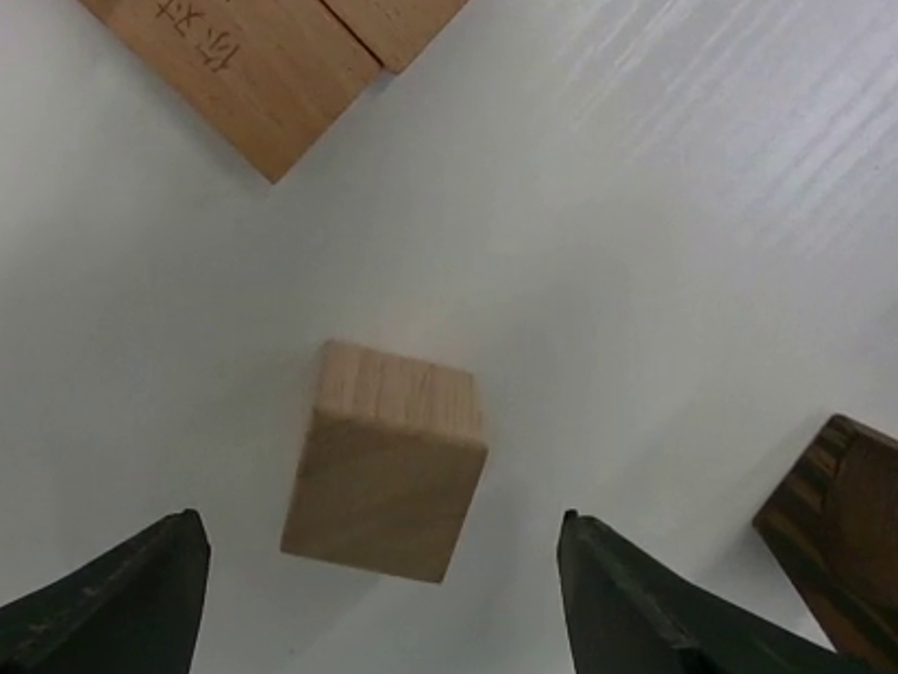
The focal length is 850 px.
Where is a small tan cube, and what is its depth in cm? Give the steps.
Location: (385, 459)
Endpoints: (369, 571), (412, 360)
Apparent size = sqrt((412 - 369)^2 + (571 - 360)^2) = 215 px
Real size ≈ 3.9 cm
Distance from the camera = focal length * real size / apparent size = 850 * 3.9 / 215 = 15.4 cm
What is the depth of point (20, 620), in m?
0.10
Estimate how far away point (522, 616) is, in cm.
19.4
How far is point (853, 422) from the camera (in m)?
0.17
